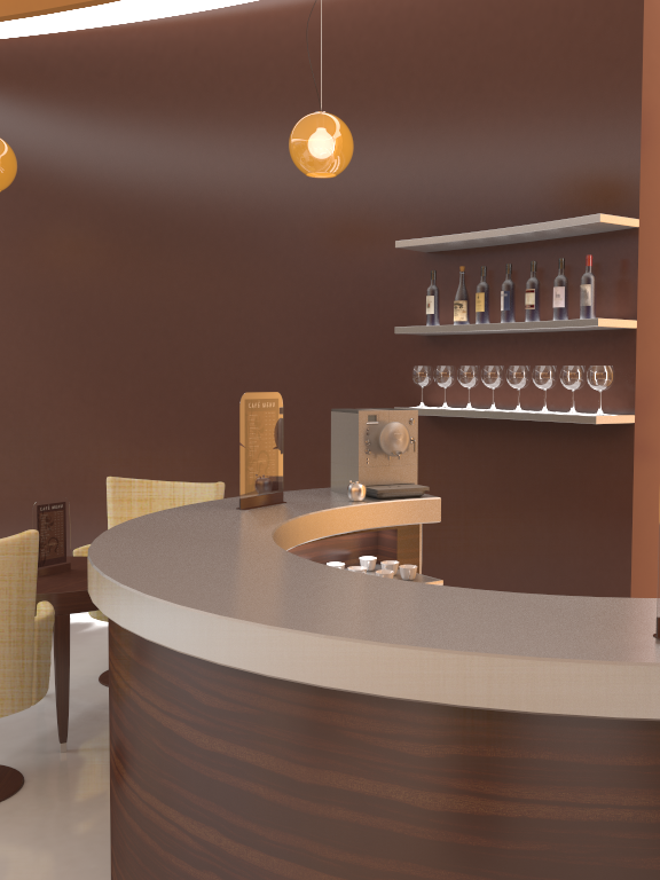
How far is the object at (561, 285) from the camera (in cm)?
471.2
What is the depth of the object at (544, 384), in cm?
480.8
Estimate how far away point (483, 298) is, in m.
5.050
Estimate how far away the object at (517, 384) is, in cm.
493.4
